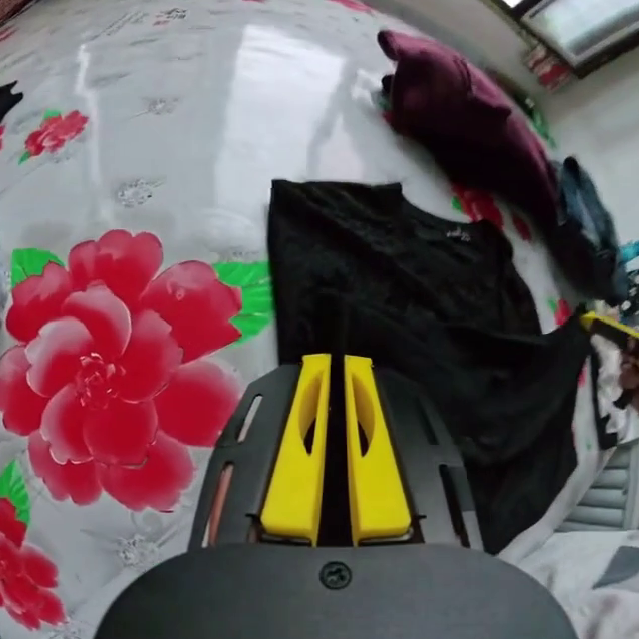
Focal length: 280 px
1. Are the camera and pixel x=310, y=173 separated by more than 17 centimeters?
yep
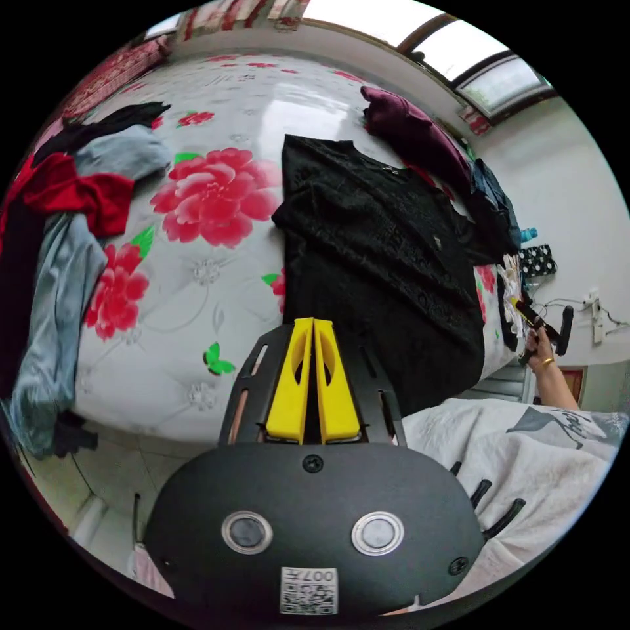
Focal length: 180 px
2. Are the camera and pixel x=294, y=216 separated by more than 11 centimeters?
yep
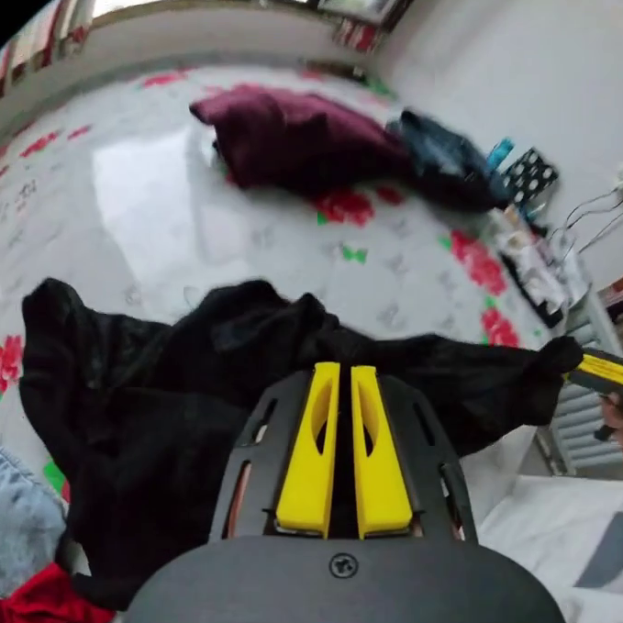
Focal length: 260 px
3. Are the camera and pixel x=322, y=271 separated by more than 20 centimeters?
yep
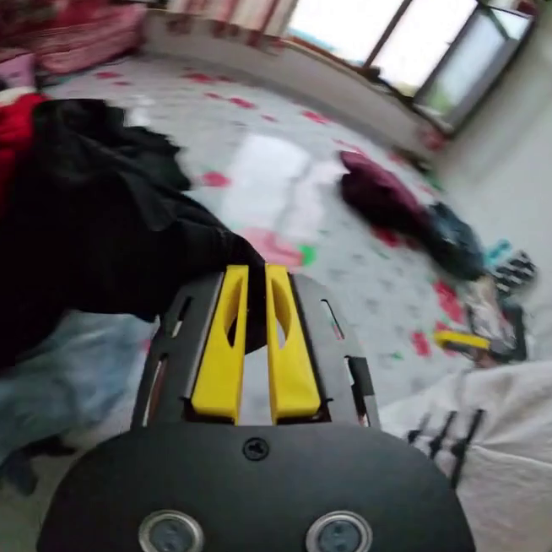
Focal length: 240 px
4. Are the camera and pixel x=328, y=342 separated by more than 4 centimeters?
yep
